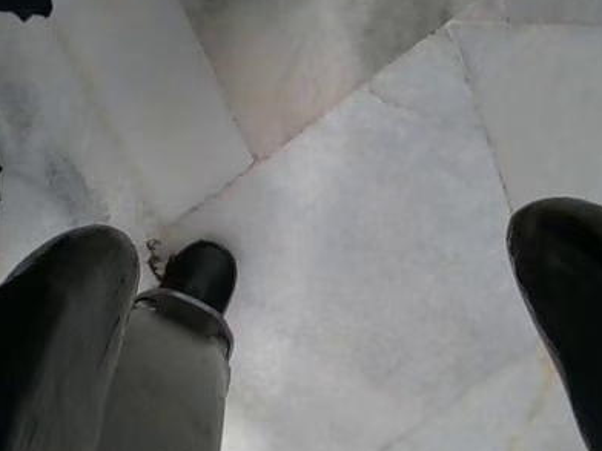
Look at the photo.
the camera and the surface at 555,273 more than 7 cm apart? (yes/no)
Yes

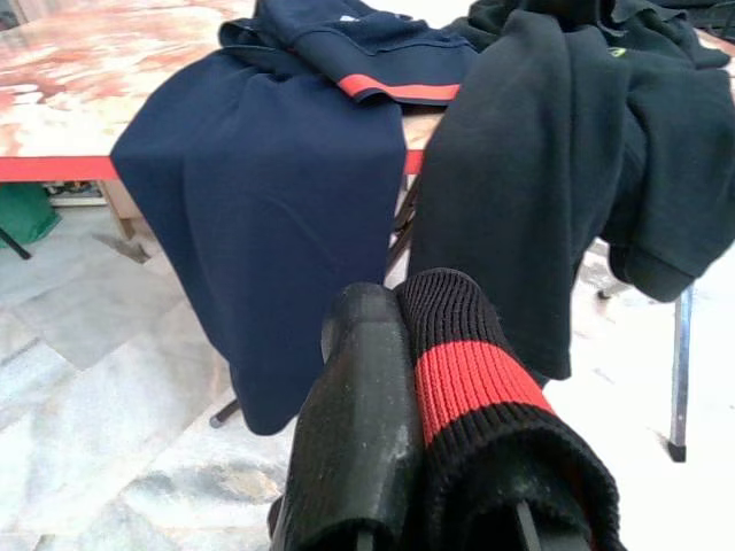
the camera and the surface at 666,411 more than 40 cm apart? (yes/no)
Yes

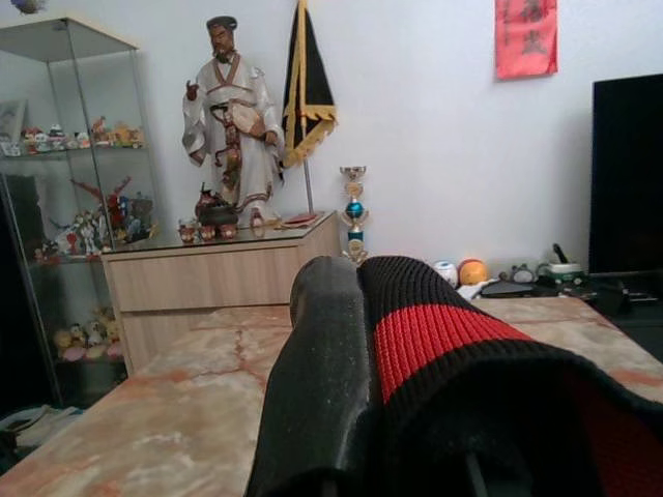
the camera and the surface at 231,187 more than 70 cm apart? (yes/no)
Yes

